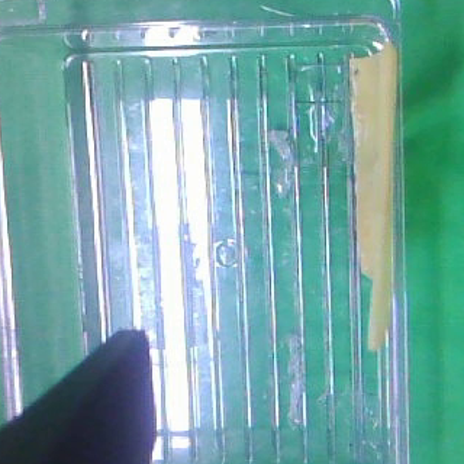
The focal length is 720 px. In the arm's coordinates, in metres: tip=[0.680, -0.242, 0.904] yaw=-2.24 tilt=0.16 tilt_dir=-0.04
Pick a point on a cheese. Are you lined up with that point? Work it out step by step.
Cheese: at (373, 196)
Where the gripper would land: (354, 167)
Offset right in the image ≈ 0.007 m
Offset up in the image ≈ -0.009 m
Image right, in the arm's axes = (cos(yaw), sin(yaw)) = (cos(-2.24), sin(-2.24)) = (-0.620, -0.784)
Image up, in the arm's axes = (-sin(yaw), cos(yaw)) = (0.784, -0.620)
Move = offset right · image right + offset up · image up = 0.007 · (-0.620, -0.784) + (-0.009) · (0.784, -0.620) = (-0.011, 0.000) m
New position = tip + move = (0.680, -0.242) + (-0.011, 0.000) = (0.669, -0.242) m
Length of the move = √((-0.011)² + 0.000²) = 0.011 m
Lined up (within 0.02 m)? 0.011 < 0.02, so yes
